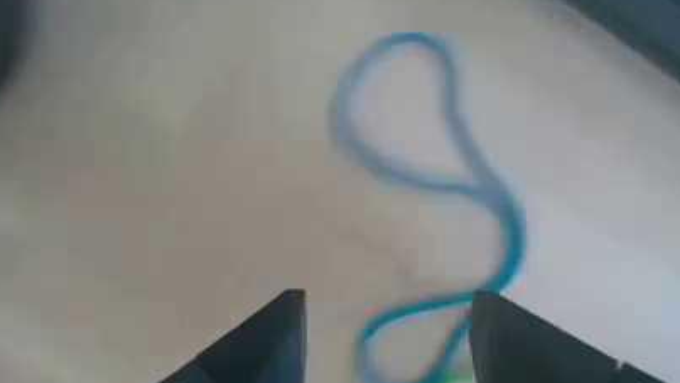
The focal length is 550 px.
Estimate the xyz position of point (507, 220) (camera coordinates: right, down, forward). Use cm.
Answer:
(5.3, 0.9, 17.6)

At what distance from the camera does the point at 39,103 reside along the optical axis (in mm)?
170

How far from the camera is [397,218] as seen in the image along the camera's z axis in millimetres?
175

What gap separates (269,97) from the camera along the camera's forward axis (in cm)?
17.3

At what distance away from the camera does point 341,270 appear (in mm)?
175

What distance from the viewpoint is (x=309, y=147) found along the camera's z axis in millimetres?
174

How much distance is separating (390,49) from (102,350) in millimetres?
132

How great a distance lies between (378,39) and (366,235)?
6.1 cm

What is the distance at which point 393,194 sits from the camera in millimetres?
175

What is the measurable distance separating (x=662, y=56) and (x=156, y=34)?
15.6 centimetres

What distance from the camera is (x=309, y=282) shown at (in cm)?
17.5

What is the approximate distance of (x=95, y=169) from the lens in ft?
0.563

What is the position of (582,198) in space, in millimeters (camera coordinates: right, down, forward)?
(78, 2, 177)

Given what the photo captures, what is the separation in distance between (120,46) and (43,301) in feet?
0.275

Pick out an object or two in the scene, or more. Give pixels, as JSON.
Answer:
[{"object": "blue rubber band", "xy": [512, 237]}]
